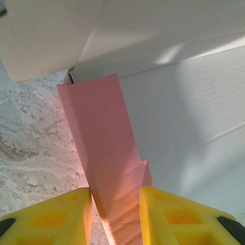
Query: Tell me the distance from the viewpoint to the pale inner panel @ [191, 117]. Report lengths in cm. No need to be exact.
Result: The camera is 15cm from the pale inner panel @ [191, 117].
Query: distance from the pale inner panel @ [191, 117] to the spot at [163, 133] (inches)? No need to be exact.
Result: It's about 1in.
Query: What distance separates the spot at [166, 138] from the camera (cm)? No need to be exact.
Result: About 14cm.
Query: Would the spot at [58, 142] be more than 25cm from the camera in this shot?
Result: nope
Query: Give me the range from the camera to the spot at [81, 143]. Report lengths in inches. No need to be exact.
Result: I'd say 3in.
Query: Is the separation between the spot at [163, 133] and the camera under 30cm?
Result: yep
